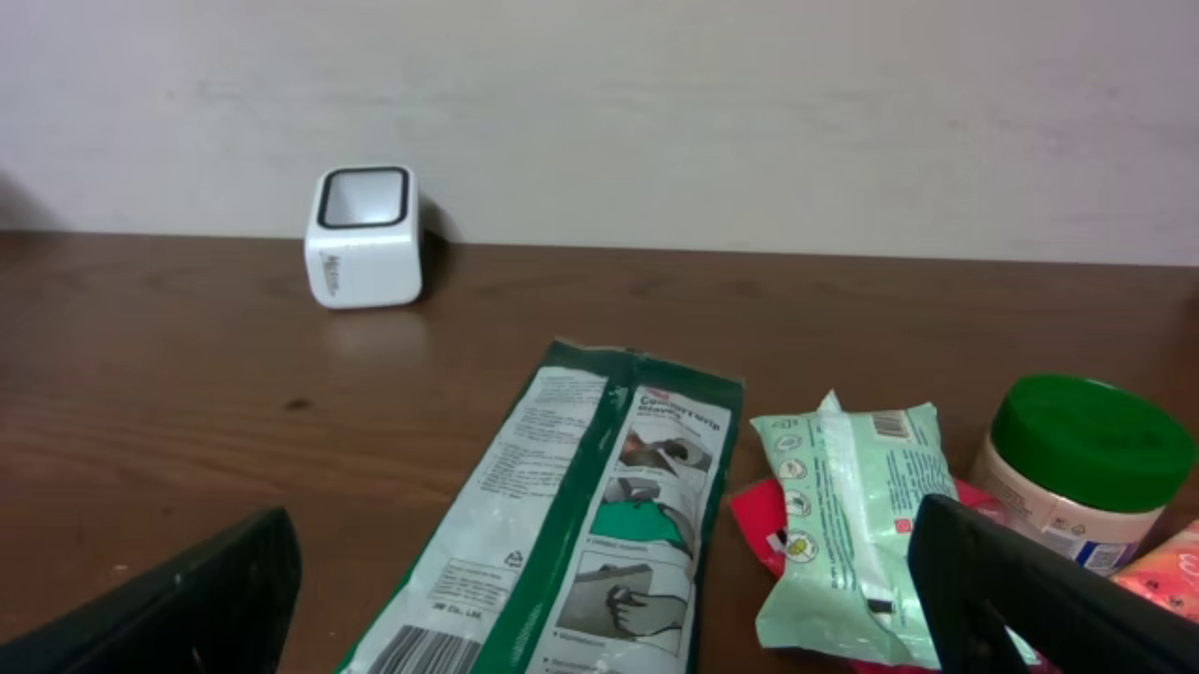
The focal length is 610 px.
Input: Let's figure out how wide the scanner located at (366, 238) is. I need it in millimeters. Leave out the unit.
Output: 86
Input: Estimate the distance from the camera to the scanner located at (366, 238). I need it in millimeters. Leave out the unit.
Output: 465
